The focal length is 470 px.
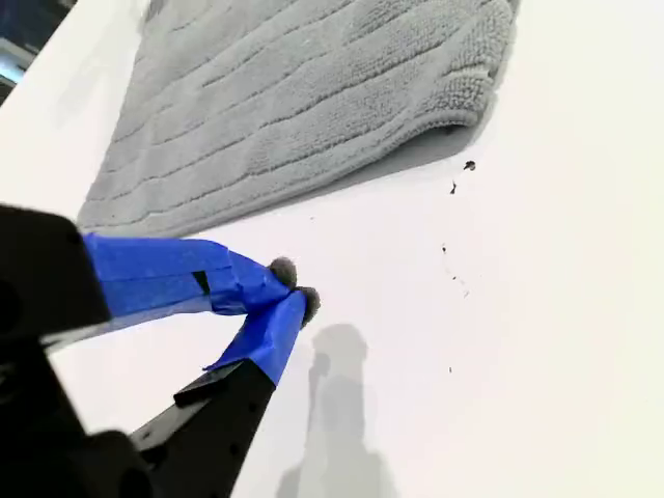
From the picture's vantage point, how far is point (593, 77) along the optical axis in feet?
0.426

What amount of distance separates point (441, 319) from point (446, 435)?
0.101 ft

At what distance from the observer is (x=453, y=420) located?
122 mm

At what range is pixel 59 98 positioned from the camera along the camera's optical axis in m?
0.528

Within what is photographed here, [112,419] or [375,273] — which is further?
[112,419]

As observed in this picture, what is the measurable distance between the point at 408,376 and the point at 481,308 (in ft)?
0.094

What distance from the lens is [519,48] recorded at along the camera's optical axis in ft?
0.490

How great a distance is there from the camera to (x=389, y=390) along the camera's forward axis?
0.449 feet

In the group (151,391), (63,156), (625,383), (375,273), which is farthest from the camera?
(63,156)

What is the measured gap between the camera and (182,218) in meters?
0.247

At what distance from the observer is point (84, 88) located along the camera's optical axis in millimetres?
473

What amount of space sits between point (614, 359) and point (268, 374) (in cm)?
7.6

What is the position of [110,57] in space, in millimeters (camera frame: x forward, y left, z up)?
(449, 215, 182)

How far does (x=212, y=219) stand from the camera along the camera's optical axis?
0.228 metres

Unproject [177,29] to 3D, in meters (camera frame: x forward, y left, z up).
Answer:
(0.352, 0.118, 0.164)

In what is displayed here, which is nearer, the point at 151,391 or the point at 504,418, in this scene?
the point at 504,418

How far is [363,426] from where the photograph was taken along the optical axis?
0.454ft

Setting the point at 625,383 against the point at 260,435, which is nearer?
the point at 625,383

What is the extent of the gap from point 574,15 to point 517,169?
5.2cm

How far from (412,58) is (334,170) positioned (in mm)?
51

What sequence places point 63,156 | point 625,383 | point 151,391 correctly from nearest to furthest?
1. point 625,383
2. point 151,391
3. point 63,156

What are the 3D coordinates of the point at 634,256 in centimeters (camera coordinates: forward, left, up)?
(10.8, -6.9, -0.2)

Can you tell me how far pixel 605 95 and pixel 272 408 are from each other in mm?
140
